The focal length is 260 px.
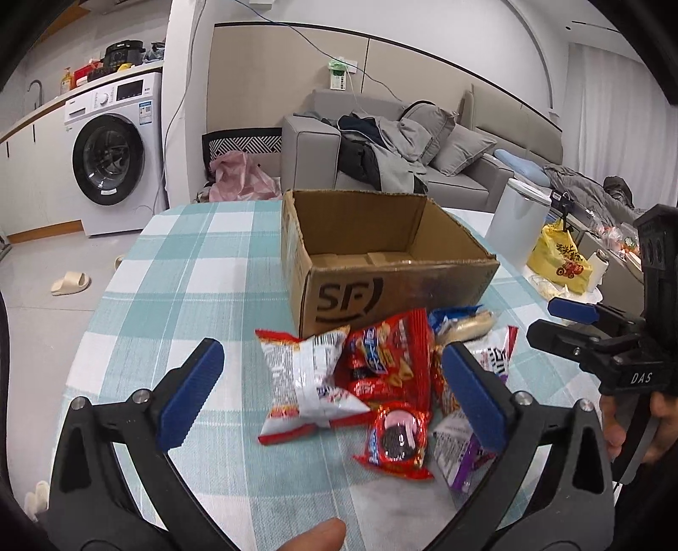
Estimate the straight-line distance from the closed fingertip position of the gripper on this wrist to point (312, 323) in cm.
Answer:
15.0

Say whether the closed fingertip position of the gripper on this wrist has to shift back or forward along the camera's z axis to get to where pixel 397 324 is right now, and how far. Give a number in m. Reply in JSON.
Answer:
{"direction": "forward", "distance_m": 0.082}

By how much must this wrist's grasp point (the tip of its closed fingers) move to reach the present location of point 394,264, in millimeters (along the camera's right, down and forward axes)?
(62, -36, 125)

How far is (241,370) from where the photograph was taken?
27.5cm

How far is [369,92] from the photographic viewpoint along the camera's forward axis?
2.00 meters

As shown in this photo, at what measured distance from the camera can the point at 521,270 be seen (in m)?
0.75

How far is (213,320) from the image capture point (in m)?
0.33

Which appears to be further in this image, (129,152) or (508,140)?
(508,140)

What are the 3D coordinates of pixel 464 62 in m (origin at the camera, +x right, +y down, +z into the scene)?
(1.401, -2.166, 1.857)

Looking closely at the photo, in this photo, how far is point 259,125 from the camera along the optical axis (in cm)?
199.5

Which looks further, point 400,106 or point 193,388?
point 400,106

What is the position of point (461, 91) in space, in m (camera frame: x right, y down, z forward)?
(1.381, -1.871, 2.074)

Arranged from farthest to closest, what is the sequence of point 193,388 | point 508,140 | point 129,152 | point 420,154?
point 508,140 > point 420,154 > point 129,152 > point 193,388

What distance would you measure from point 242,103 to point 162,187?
1.04 meters

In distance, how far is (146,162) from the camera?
4.033 feet

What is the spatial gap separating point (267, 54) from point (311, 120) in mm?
855

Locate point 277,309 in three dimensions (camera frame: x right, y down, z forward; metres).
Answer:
(-0.079, 0.061, 0.364)

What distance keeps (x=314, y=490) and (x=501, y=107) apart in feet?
11.37

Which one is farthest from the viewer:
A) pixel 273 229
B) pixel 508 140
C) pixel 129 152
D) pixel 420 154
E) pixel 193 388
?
pixel 508 140

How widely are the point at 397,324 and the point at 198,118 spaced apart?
80.96 inches

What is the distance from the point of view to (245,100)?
1.83 m

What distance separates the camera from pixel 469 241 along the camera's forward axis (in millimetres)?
336

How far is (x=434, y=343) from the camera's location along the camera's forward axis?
0.27 metres

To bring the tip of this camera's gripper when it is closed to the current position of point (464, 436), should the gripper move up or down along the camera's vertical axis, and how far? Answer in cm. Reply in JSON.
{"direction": "down", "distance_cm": 9.5}

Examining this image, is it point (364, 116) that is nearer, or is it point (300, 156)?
point (300, 156)

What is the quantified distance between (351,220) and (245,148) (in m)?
1.97

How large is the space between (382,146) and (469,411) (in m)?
1.71
